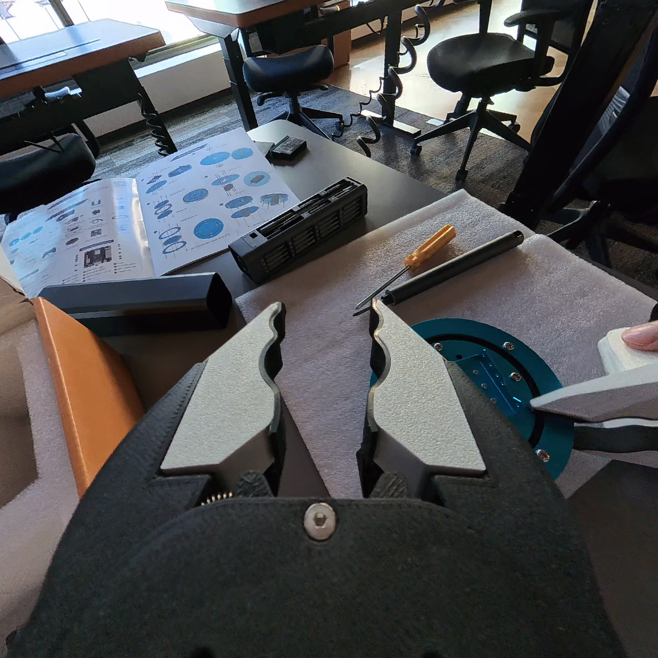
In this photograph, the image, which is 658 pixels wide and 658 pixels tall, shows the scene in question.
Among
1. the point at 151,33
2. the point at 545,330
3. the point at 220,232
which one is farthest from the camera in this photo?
the point at 151,33

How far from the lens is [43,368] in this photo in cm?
18.0

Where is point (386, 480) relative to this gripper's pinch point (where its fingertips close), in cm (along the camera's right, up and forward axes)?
(1.3, -4.7, -9.3)

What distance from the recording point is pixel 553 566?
0.047 m

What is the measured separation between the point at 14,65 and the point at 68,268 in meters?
1.048

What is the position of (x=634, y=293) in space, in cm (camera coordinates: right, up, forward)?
(26.3, 3.0, 23.7)

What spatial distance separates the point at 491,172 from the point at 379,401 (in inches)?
77.04

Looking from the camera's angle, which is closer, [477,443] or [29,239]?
[477,443]

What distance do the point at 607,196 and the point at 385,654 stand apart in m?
1.132

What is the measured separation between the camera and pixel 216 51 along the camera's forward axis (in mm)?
2434

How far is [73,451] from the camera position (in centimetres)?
13.6

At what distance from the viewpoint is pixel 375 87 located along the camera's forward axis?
95.82 inches

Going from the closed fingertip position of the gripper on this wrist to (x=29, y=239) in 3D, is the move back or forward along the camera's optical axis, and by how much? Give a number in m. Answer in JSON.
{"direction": "forward", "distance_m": 0.245}

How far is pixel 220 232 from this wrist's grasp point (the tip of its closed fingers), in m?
0.276

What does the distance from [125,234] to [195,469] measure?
0.427 metres

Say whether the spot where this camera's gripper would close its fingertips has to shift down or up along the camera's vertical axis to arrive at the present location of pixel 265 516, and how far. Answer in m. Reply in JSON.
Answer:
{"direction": "down", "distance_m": 0.049}

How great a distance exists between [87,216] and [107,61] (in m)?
0.816

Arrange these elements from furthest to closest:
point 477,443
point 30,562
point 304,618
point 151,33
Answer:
point 151,33 > point 30,562 > point 477,443 > point 304,618

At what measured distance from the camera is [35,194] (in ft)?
3.708

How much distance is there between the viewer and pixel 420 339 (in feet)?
0.340

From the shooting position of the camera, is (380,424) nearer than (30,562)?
Yes

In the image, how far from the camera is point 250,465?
0.225 feet

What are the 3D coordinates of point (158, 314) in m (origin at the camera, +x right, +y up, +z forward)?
(-0.156, 0.013, 0.252)

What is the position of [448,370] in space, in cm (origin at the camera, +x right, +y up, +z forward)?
(3.8, -1.4, 8.9)

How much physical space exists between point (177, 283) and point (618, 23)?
2.341 feet

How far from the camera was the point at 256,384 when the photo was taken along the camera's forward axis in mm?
85

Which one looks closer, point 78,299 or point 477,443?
point 477,443
